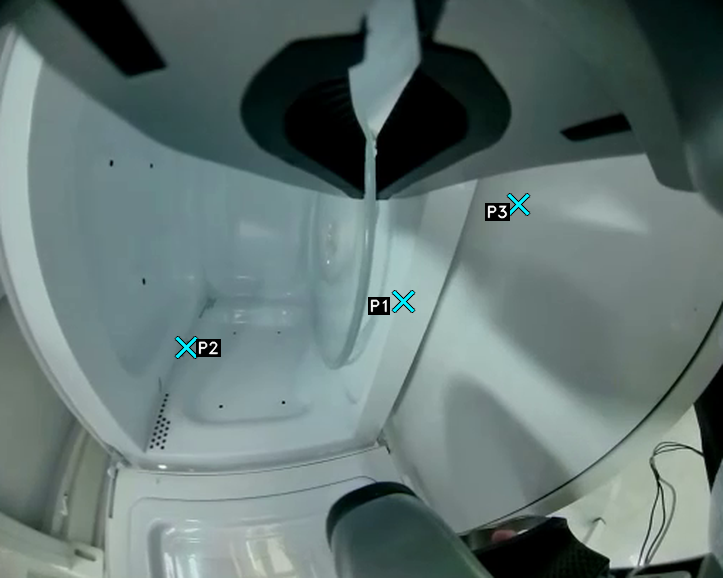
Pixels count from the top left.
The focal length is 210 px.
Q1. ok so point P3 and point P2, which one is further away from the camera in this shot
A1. Point P2

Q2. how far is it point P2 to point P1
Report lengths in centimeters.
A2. 24.2 cm

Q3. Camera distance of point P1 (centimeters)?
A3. 12.2 cm

